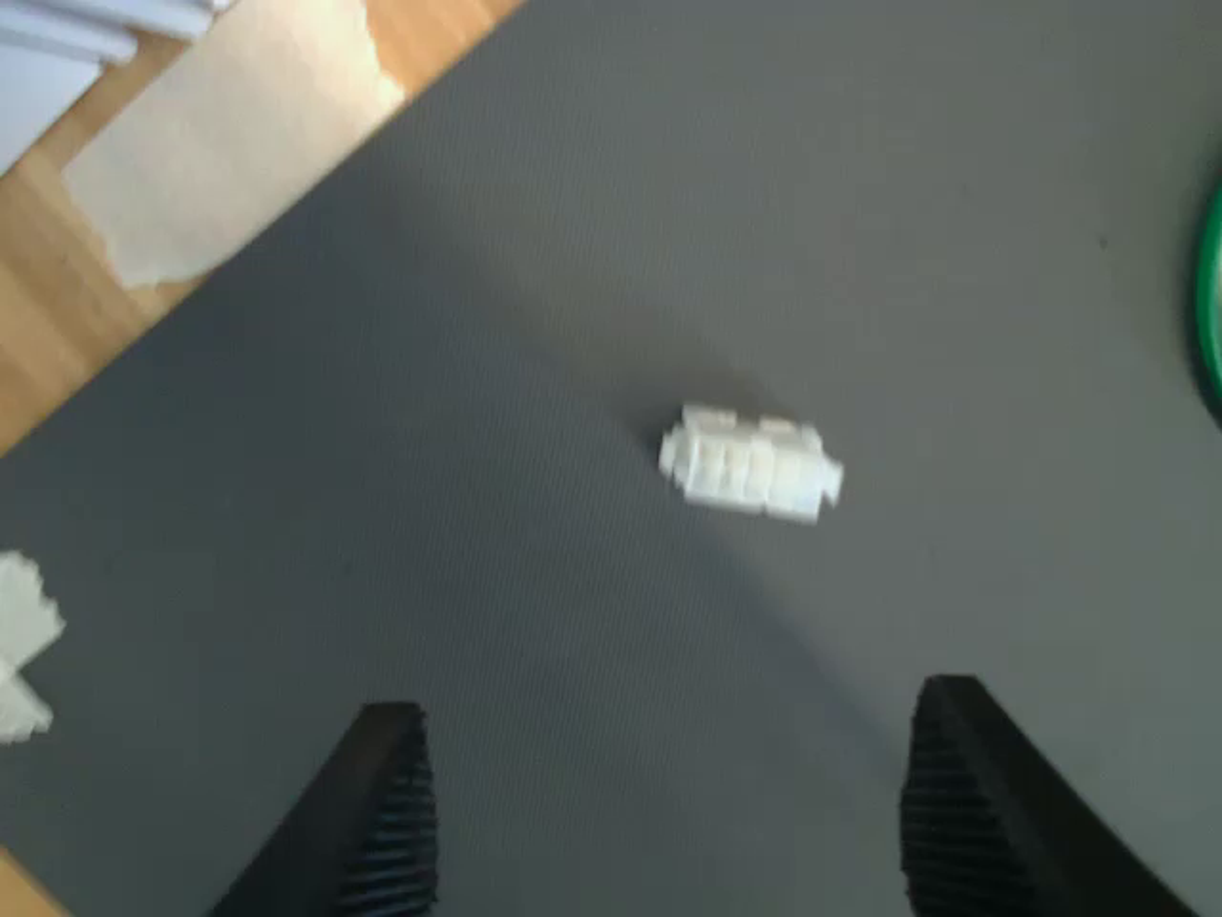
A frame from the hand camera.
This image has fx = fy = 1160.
<question>How far away does the small blocky white terminal located at x=770, y=467 sit from the point where this was shot, in inches? No need to be exact. Don't use digits.</question>
<answer>Eight inches</answer>
